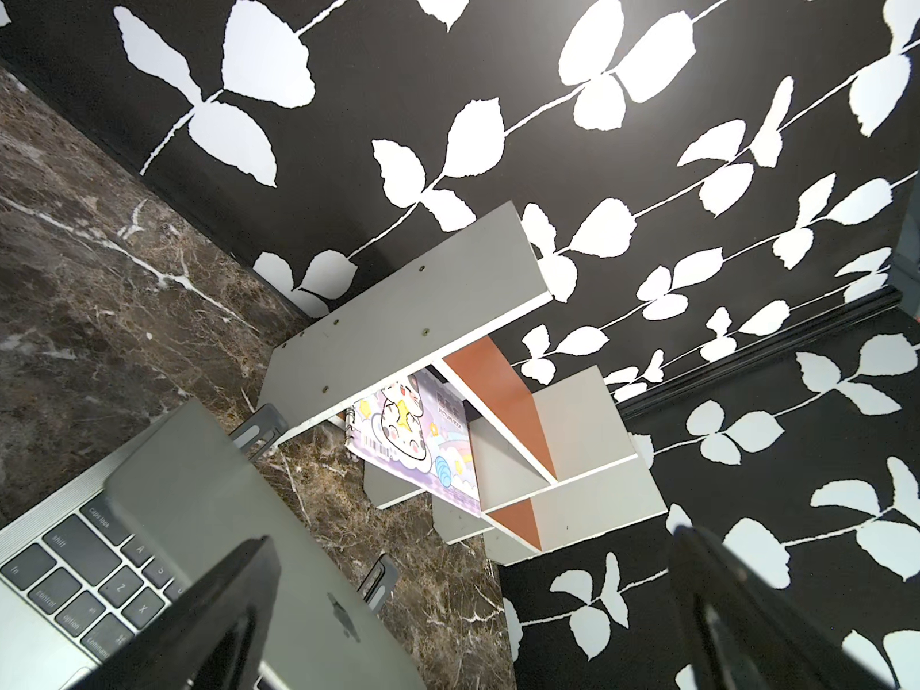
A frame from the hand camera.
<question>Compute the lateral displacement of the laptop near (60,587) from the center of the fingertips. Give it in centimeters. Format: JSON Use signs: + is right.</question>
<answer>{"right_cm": -23.6}</answer>
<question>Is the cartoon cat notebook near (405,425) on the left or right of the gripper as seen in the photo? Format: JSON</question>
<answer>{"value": "left"}</answer>
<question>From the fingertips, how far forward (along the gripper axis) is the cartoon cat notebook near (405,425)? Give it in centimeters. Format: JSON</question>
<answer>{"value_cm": 32.3}</answer>
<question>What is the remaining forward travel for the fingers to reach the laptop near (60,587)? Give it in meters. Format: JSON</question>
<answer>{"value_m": 0.077}</answer>
